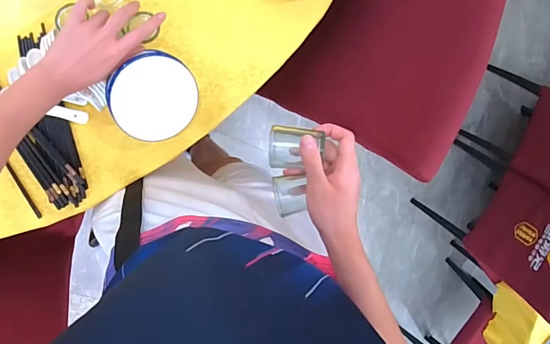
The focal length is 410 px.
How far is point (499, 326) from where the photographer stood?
5.894 feet

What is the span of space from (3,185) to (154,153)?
242 mm

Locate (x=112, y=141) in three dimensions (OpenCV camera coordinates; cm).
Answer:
(-24.3, -5.2, 59.3)

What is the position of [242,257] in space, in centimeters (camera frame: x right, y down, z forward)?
(-3.0, 8.0, 37.7)

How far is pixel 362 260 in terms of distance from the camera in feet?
1.519

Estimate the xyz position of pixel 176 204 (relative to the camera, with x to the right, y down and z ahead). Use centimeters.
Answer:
(-13.4, 4.3, 55.2)

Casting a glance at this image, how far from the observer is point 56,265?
0.780 meters

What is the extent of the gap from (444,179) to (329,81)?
1513 mm

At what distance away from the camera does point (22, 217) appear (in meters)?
0.561

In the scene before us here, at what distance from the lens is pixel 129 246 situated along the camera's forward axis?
452 millimetres

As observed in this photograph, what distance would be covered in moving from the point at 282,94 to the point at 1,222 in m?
0.576

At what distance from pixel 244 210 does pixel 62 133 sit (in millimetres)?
293

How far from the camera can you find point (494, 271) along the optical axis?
1518mm

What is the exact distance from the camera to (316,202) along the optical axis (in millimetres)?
465

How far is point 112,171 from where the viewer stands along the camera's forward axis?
60.3cm

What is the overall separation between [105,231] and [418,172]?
47.7 cm

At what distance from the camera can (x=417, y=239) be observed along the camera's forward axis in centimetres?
205.6
